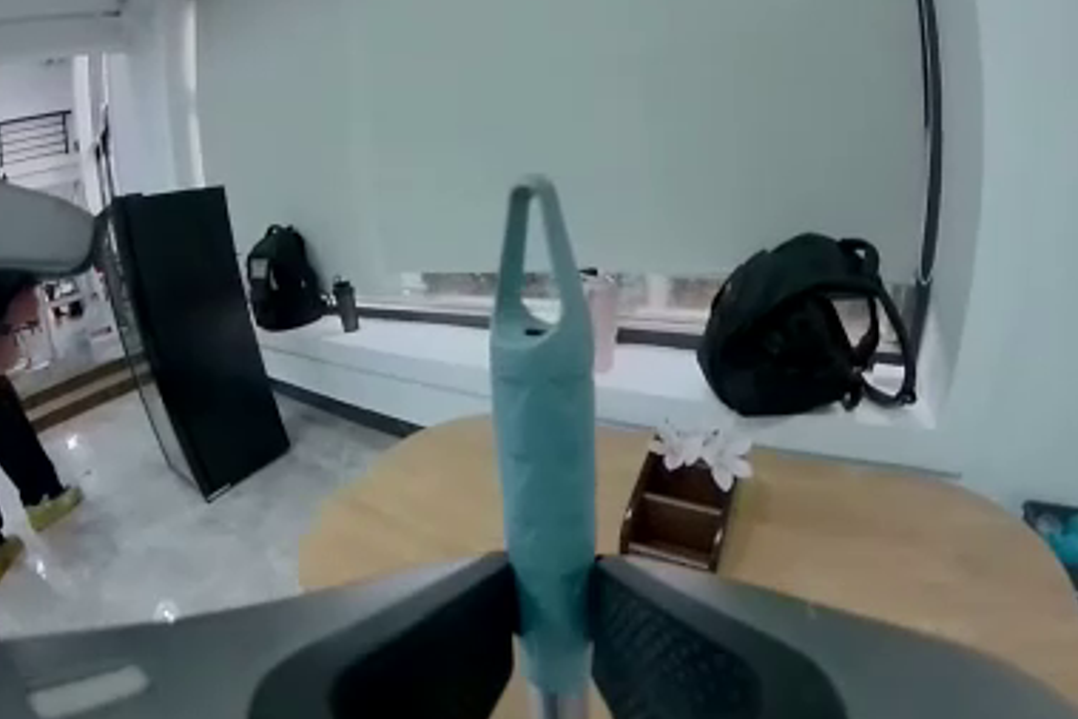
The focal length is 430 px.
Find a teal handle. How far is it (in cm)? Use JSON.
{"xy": [539, 365], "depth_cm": 8.9}
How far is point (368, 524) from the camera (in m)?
0.551
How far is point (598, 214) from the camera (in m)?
1.136
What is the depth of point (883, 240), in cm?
83.4
